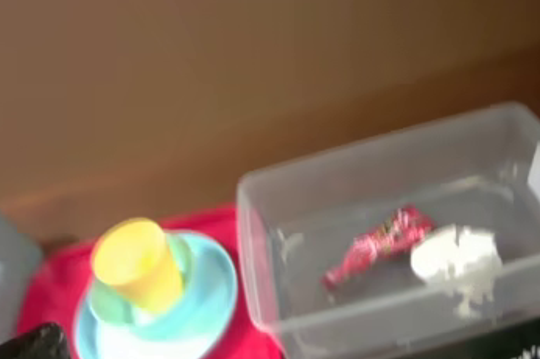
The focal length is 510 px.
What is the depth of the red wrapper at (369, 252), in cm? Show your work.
True size ≈ 13.3 cm
Opposite edges: (324, 283), (424, 215)
Size in pixels = sqrt((424 - 324)^2 + (283 - 215)^2) = 121 px
Distance = focal length * true size / size in pixels = 510 * 13.3 / 121 = 56.1 cm
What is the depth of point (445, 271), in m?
0.482
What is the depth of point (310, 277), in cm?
55.0
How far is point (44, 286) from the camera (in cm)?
61.6
